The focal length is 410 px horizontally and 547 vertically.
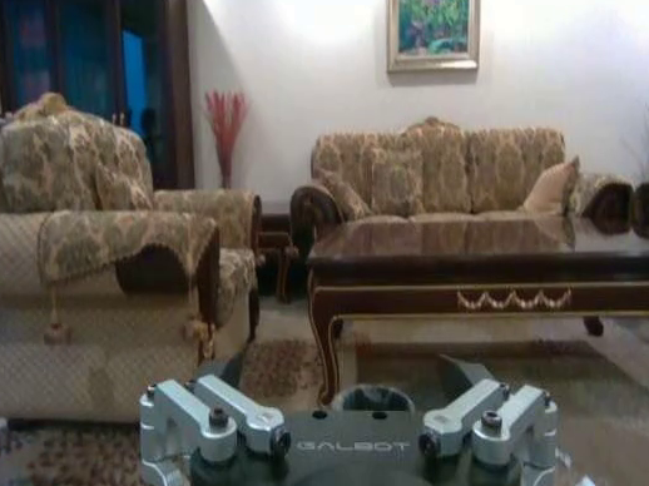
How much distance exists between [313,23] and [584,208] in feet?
7.683

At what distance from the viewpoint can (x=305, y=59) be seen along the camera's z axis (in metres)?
3.506

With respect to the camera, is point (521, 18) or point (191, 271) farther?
point (521, 18)

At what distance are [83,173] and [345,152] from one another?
199.4cm

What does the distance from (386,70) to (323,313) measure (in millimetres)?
2306

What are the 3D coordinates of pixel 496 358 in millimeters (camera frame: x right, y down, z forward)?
(883, 442, 2093)

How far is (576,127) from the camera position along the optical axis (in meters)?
3.441

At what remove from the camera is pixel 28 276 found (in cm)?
141.1

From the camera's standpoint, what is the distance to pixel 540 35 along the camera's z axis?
11.062ft

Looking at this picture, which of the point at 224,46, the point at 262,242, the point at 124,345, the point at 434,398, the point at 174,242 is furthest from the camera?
the point at 224,46

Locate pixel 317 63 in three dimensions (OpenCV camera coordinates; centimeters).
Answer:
(-6.1, -118.6, 350.3)

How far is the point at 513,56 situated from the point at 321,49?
1632mm

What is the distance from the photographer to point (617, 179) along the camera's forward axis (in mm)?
2578

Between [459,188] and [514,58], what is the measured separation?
3.341 ft

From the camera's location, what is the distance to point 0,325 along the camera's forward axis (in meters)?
1.577

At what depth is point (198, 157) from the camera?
3.656 meters

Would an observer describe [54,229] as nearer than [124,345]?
Yes

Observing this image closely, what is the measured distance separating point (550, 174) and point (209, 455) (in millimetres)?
3333

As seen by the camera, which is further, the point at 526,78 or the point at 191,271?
the point at 526,78

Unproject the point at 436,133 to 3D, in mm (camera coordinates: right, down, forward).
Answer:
(914, -679, 3296)

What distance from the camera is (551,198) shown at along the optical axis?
285.8 cm

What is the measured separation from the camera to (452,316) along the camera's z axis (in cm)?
165.8

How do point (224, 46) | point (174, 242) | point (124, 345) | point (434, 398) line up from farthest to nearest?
point (224, 46) → point (434, 398) → point (124, 345) → point (174, 242)
